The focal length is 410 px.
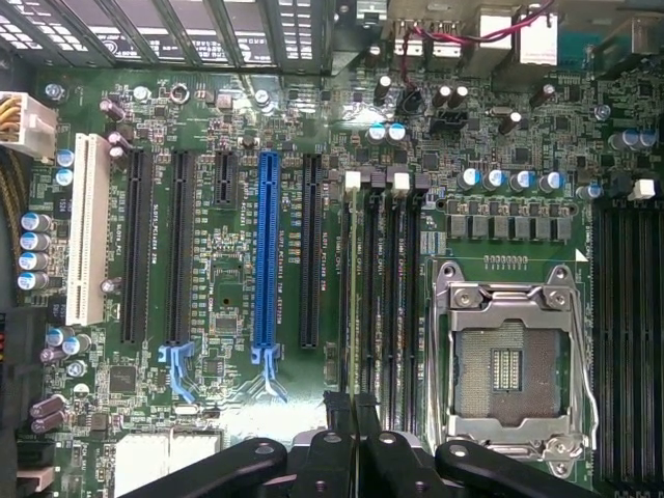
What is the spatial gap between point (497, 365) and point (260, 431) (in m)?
0.118

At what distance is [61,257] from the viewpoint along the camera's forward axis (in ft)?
0.637

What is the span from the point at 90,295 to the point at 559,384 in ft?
0.739

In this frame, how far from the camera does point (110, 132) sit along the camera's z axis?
0.649 ft

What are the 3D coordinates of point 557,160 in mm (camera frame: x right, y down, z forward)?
(115, -47, 205)

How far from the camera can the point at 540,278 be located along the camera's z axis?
0.201m

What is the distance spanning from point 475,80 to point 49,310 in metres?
0.235

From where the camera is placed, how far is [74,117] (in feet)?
0.648

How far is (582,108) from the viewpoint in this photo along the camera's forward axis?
20.7 centimetres

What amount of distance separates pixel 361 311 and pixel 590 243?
0.121 m

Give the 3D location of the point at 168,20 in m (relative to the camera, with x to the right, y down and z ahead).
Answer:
(-0.066, -0.095, 0.164)

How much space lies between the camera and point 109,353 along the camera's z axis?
193 millimetres

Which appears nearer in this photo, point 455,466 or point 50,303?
point 455,466

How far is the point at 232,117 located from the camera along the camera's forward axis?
20.1cm

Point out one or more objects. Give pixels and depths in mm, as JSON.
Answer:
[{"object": "empty CPU socket", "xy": [508, 358], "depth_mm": 197}, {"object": "motherboard", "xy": [234, 280], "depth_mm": 197}]

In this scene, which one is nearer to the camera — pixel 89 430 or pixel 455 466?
pixel 455 466

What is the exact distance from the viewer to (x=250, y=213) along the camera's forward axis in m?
0.199

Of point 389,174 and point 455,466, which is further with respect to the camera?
point 389,174
